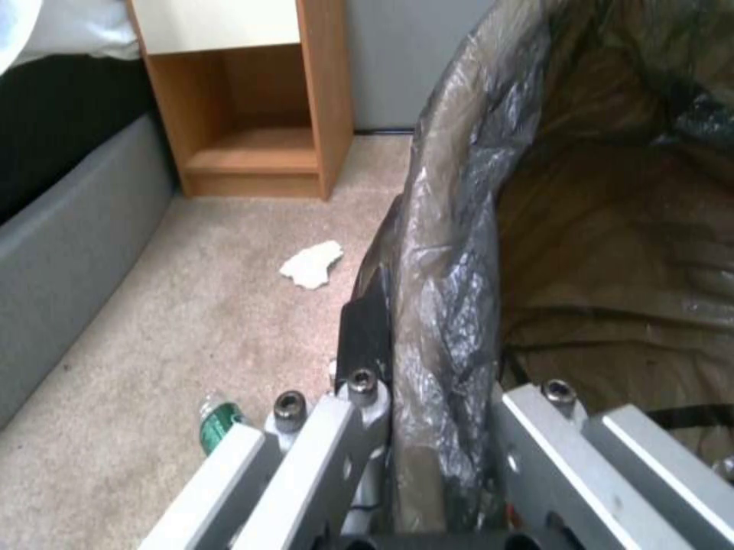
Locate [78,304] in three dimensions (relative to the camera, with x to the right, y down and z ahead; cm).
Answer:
(-51.9, 3.4, 67.2)

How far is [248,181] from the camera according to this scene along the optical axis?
96.4 centimetres

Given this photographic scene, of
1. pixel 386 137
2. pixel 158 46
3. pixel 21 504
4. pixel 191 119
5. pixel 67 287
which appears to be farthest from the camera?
pixel 386 137

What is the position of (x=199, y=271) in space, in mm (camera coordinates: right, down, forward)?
(-345, -12, 778)

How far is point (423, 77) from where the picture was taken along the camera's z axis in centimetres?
106.0

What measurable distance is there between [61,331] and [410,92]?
3.041ft

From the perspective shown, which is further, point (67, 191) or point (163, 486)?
point (67, 191)

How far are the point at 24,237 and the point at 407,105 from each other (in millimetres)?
912

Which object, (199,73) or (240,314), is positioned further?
(199,73)

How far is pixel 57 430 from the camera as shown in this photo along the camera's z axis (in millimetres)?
552

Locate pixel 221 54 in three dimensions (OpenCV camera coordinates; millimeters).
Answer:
(-421, -495, 1092)

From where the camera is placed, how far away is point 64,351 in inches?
25.47

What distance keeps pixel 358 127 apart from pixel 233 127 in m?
0.375

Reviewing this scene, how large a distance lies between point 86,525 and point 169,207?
2.006ft

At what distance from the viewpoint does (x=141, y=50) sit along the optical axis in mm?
812

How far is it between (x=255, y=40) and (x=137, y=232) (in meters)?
0.402

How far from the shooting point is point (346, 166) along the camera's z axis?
104.3 centimetres

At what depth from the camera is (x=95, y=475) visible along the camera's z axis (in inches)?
19.73

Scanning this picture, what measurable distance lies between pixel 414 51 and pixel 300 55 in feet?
1.073

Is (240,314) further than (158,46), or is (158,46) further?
(158,46)

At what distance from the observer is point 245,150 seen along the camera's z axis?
3.293 feet

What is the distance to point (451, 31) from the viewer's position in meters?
0.984

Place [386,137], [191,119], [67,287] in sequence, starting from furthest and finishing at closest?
[386,137] > [191,119] > [67,287]
